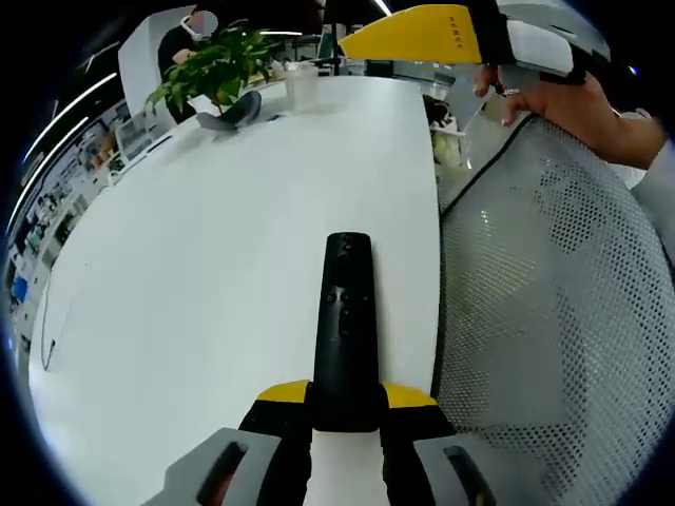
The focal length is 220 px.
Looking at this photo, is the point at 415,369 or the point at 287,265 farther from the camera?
the point at 287,265

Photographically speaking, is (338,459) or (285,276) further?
(285,276)

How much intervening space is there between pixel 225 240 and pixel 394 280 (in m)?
0.175

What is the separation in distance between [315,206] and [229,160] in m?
0.230

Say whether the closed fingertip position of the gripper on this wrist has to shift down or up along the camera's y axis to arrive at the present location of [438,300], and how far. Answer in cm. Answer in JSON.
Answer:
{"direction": "up", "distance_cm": 2.7}

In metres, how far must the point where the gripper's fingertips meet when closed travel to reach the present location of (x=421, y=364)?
0.057

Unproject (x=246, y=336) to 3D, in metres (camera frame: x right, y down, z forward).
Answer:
(-0.078, 0.049, 0.152)

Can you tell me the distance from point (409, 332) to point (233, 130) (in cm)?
54.7

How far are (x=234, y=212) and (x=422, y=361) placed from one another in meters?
0.246

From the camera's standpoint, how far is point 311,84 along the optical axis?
38.1cm

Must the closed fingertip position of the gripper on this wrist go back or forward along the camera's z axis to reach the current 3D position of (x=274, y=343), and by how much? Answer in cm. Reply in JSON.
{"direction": "forward", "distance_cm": 2.6}

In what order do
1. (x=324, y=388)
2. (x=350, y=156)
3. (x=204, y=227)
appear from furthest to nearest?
(x=350, y=156), (x=204, y=227), (x=324, y=388)

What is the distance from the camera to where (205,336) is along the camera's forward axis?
150 mm

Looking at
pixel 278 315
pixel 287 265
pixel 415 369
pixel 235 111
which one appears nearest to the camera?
pixel 415 369

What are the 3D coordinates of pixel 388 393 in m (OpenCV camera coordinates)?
(0.018, 0.055, 0.089)

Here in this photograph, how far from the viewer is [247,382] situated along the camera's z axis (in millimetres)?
133

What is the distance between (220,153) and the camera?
342 millimetres

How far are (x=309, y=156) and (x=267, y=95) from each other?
76.4 centimetres

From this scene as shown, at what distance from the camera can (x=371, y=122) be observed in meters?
0.391

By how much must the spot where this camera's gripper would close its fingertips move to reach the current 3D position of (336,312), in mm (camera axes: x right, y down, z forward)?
(-5, -26, 7)

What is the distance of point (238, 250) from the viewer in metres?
0.200

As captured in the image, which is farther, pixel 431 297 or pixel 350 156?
pixel 350 156

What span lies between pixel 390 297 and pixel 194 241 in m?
0.219

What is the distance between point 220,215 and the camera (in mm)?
231

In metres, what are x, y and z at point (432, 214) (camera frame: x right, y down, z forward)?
(0.091, -0.062, 0.224)

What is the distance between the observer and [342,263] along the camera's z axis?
0.155 m

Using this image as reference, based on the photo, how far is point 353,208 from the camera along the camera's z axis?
0.229 metres
